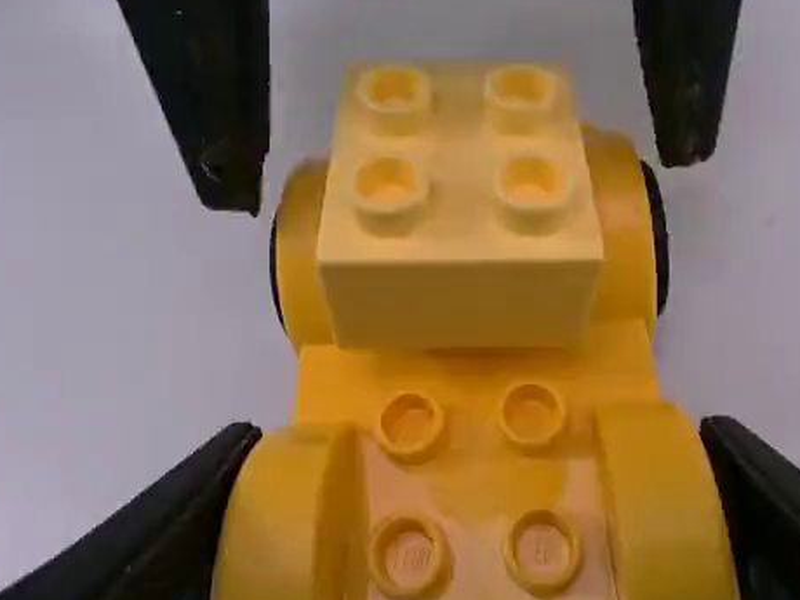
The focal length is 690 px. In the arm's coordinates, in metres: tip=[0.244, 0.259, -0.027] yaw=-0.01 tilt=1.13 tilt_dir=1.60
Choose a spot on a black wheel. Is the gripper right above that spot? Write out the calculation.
Black wheel: pixel (661, 246)
Where the gripper would land: (485, 461)
Gap right in the image ~ 0.029 m
Gap up in the image ~ 0.030 m
Image right, in the arm's axes = (cos(yaw), sin(yaw)) = (cos(-0.01), sin(-0.01)) = (1.000, -0.010)
Image up, in the arm's axes = (-sin(yaw), cos(yaw)) = (0.010, 1.000)
Move = gap right * image right + gap up * image up = 0.029 * (1.000, -0.010) + 0.030 * (0.010, 1.000) = (0.029, 0.030) m
New position = tip + move = (0.244, 0.259) + (0.029, 0.030) = (0.273, 0.289) m
Distance to move = sqrt(0.029**2 + 0.030**2) = 0.042 m
Lined up (within 0.02 m)? 0.042 >= 0.02, so no
